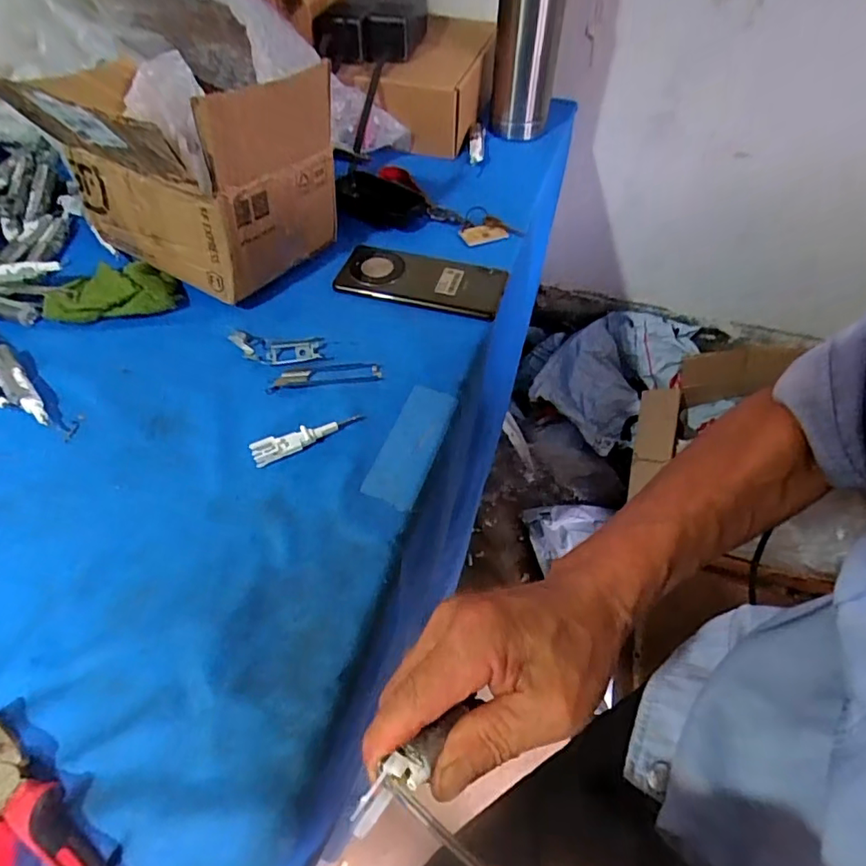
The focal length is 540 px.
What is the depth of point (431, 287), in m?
0.541
